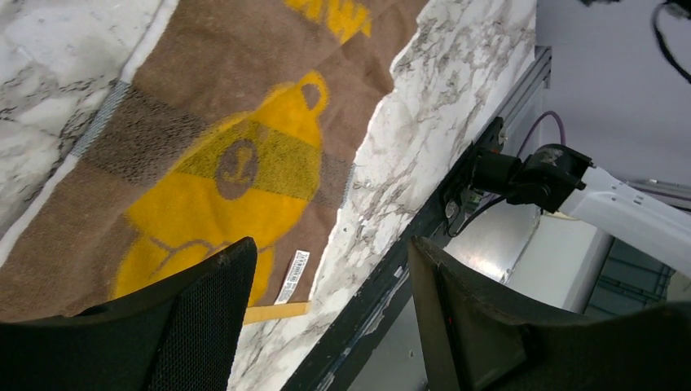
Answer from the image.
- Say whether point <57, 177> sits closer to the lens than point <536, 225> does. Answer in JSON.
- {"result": true}
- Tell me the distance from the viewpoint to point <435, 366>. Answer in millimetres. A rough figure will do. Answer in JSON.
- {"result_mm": 107}
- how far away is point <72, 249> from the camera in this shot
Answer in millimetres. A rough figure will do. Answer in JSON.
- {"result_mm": 193}
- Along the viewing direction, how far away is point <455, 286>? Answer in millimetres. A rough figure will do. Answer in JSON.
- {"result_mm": 91}
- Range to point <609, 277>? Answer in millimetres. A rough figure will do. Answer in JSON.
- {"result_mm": 2317}
